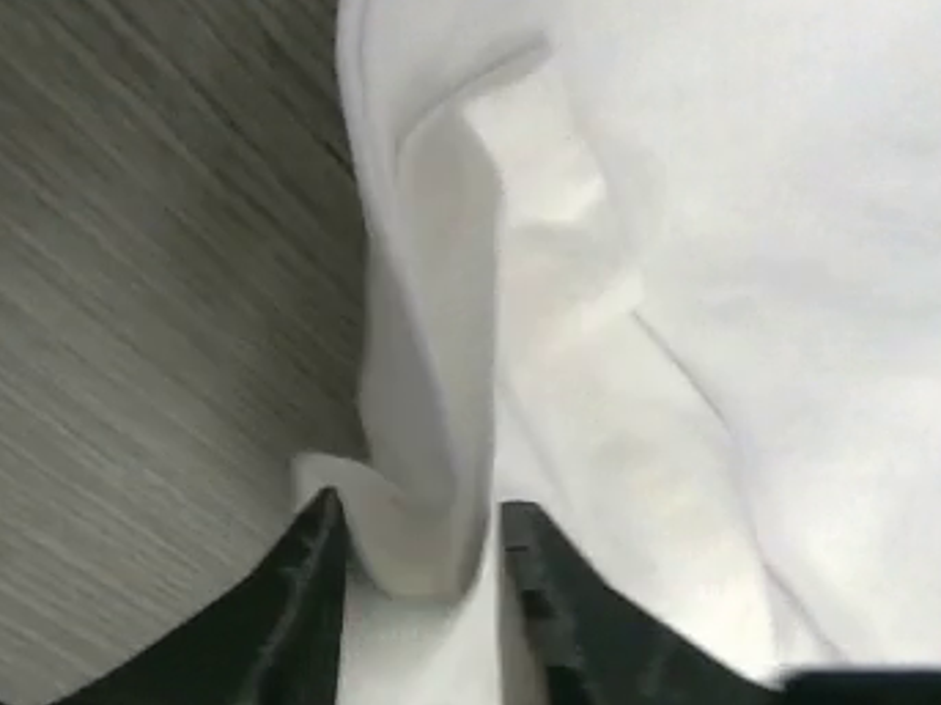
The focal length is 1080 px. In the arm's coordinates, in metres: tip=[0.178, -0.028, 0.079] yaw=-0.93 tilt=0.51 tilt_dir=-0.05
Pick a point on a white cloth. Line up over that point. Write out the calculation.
White cloth: at (838, 91)
Going straight down, the gripper lands at: (308, 319)
Offset right in the picture ≈ 0.109 m
Offset up in the picture ≈ 0.038 m
Picture right, in the arm's axes = (cos(yaw), sin(yaw)) = (cos(-0.93), sin(-0.93)) = (0.598, -0.802)
Picture up, in the arm's axes = (-sin(yaw), cos(yaw)) = (0.802, 0.598)
Move = offset right · picture right + offset up · picture up = 0.109 · (0.598, -0.802) + 0.038 · (0.802, 0.598) = (0.096, -0.065) m
Goal = tip + move = (0.178, -0.028) + (0.096, -0.065) = (0.274, -0.093) m
Length of the move = √(0.096² + (-0.065)²) = 0.116 m
Lined up to begin with (within 0.02 m)? 0.116 ≥ 0.02, so no
